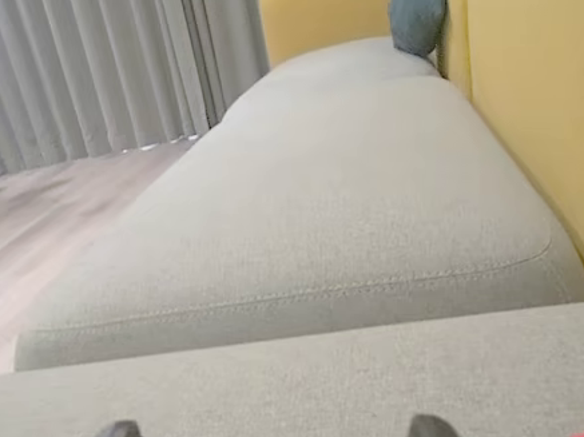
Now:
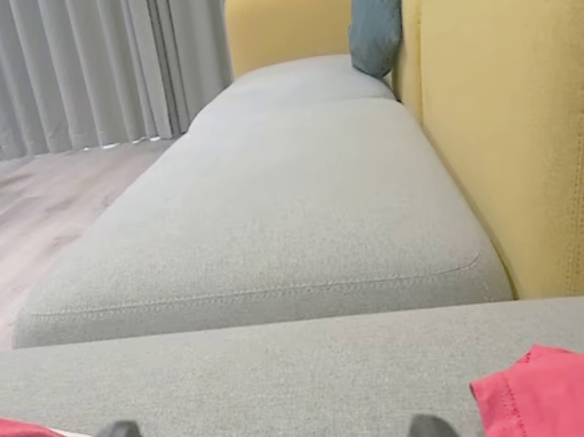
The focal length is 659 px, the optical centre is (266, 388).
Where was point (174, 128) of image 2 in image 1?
[210, 125]
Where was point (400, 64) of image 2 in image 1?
[445, 39]
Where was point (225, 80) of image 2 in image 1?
[261, 73]
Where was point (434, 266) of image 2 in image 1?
[496, 258]
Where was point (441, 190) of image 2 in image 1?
[499, 169]
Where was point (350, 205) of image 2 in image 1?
[393, 190]
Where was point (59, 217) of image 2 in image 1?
[95, 221]
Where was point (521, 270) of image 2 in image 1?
out of view
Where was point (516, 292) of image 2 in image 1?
out of view
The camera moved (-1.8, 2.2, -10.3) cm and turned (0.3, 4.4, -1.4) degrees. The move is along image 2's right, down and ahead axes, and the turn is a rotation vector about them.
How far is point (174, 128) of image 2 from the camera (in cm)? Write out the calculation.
Same point in image 1: (210, 125)
Lens distortion: small
Corrected for the turn = (210, 125) rotated by (-0.3, -4.4, 1.4) degrees = (165, 125)
Shift in x = 165 - 174 = -9 px, too small to triangulate
Estimated depth: about 372.0 cm
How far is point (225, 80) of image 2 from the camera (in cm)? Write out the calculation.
Same point in image 1: (261, 73)
Lens distortion: small
Corrected for the turn = (261, 73) rotated by (-0.3, -4.4, 1.4) degrees = (218, 76)
Shift in x = 218 - 225 = -7 px, too small to triangulate
Estimated depth: about 360.6 cm
